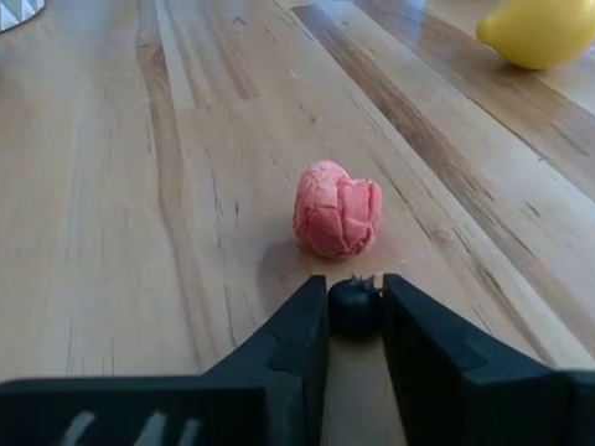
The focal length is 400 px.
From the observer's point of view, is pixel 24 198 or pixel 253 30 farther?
pixel 253 30

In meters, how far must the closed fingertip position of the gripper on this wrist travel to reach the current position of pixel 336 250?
0.016

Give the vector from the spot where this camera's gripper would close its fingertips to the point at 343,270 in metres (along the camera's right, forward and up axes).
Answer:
(-0.003, 0.015, 0.005)

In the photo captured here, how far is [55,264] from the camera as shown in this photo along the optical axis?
0.438 ft

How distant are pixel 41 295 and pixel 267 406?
0.114 m

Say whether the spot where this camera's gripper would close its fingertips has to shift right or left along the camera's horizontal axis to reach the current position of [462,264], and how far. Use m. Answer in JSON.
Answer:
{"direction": "right", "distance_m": 0.034}

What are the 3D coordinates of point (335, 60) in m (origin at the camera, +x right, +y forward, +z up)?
(0.021, 0.225, 0.091)

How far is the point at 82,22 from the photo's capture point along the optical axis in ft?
0.942

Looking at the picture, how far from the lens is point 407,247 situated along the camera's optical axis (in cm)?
12.8

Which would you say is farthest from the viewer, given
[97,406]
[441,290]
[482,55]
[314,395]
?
[482,55]

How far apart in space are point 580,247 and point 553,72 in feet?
0.413

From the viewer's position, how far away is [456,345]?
0.066 m

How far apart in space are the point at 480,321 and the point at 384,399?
0.116 ft

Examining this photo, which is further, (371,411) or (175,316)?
(175,316)

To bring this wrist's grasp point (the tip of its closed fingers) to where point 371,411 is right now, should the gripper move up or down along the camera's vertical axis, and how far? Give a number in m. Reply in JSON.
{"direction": "down", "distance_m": 0.025}

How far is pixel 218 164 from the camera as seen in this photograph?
0.165 m

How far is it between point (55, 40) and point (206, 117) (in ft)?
0.493

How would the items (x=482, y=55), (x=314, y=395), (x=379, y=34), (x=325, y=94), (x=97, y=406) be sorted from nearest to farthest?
(x=97, y=406), (x=314, y=395), (x=325, y=94), (x=482, y=55), (x=379, y=34)

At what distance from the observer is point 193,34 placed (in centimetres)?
26.2

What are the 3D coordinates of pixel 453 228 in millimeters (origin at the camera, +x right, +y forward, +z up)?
(52, 132, -2)

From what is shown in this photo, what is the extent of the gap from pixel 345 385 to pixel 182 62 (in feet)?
0.665

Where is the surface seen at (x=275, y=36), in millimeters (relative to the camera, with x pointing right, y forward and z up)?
(-13, 253, 116)

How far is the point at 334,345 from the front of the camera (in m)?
0.107

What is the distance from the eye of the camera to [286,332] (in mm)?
73

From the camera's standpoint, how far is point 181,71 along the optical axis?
0.741 ft

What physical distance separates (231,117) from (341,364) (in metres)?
0.129

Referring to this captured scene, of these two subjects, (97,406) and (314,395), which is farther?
(314,395)
